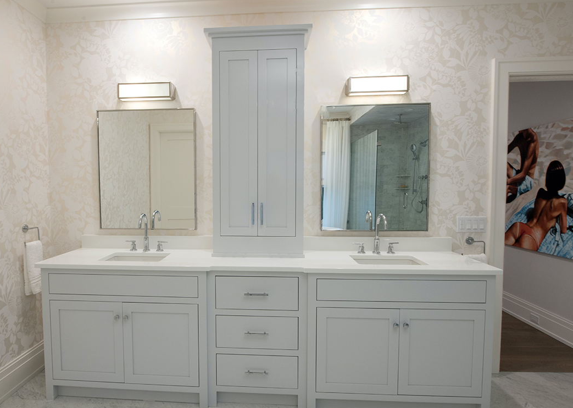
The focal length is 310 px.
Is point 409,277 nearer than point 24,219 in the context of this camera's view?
Yes

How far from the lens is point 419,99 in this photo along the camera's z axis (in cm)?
223

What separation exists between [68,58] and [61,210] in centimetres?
117

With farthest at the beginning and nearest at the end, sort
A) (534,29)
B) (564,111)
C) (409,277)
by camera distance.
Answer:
(564,111), (534,29), (409,277)

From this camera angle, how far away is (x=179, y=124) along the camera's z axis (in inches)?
93.2

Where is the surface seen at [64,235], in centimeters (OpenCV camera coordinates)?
(-173, 24, 252)

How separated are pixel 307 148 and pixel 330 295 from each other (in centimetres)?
106

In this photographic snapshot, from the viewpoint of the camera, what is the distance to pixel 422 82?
2215mm

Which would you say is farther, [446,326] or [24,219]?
[24,219]

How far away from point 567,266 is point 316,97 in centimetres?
261

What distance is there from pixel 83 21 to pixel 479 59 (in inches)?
116

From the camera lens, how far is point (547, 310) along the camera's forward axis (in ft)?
9.31

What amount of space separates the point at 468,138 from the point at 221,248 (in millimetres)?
1912

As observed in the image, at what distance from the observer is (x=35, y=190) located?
236 cm

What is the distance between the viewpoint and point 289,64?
1947mm

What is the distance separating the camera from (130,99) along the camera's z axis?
7.84ft

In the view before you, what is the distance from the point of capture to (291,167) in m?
1.99

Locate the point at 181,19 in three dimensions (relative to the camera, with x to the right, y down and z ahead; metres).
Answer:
(-0.78, -1.38, 2.33)

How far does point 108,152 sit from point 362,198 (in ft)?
6.40

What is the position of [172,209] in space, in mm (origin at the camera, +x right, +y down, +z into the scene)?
(-860, 40, 2421)

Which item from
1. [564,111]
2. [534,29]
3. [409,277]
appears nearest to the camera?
[409,277]

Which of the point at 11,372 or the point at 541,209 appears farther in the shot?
the point at 541,209

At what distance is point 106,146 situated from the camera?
2.42 m
